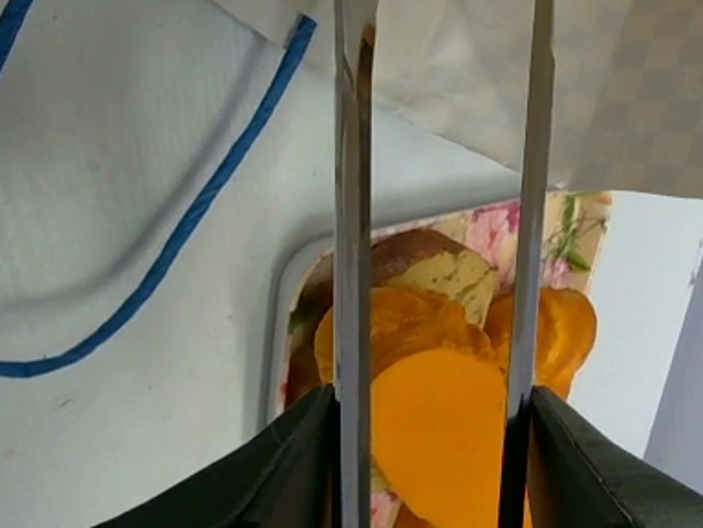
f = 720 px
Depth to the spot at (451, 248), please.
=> 10.9 inches
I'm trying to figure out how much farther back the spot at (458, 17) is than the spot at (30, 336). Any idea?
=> 1.8 inches
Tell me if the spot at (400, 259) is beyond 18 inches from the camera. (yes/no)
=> no
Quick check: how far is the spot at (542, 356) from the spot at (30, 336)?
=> 8.4 inches
